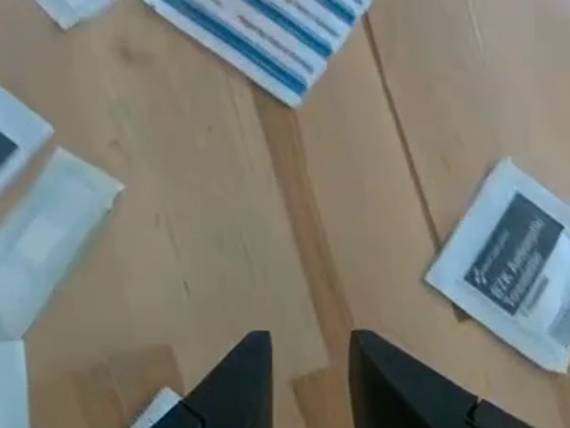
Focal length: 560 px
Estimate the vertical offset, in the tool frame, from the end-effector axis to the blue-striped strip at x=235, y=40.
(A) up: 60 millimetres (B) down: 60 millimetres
A
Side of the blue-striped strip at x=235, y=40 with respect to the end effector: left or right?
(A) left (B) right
A
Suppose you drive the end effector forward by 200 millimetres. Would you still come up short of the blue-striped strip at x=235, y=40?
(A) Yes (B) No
B
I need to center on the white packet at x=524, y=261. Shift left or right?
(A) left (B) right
B
